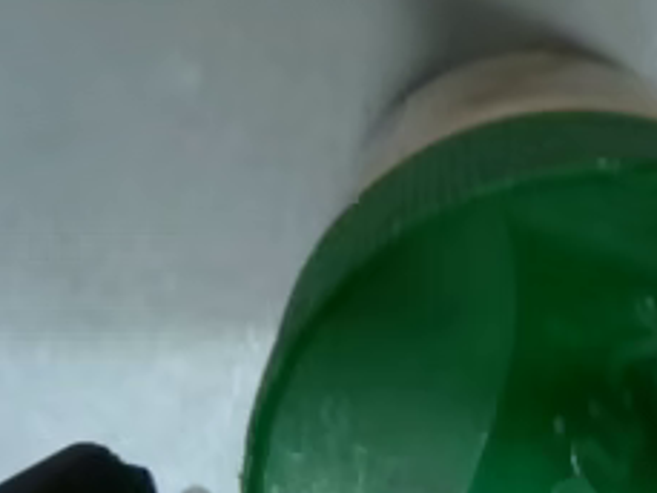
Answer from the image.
1. Where along the depth axis is the point at x=360, y=371, counting from the camera?
8.7cm
2. Estimate the camera's range to the point at x=262, y=176.
17.1cm
3. I'm checking: the point at x=18, y=199 further than 11cm from the camera? (Y/N)
Y
4. What's the distance to the point at x=308, y=242 from the camera position?
17.4cm
5. At what distance from the camera does the point at x=210, y=437 appear?
18.8cm
6. How far away does the point at x=202, y=4 sit from the point where this was shot?
16.3cm
7. The point at x=362, y=359 is how far from the camera?
8.6cm
8. Find the real distance, not the image one, between the point at x=262, y=176 and the point at x=360, y=371.
8.9cm
